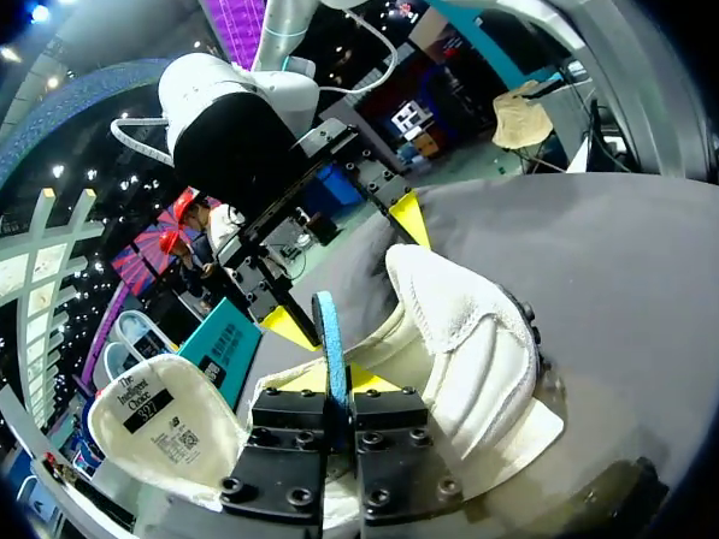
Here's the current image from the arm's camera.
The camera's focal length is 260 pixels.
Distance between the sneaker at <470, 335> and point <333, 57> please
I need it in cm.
Approximately 597.9 cm.
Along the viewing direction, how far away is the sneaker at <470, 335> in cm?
I'd estimate 8.5 cm.
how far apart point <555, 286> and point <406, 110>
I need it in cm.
532.8 cm or so.
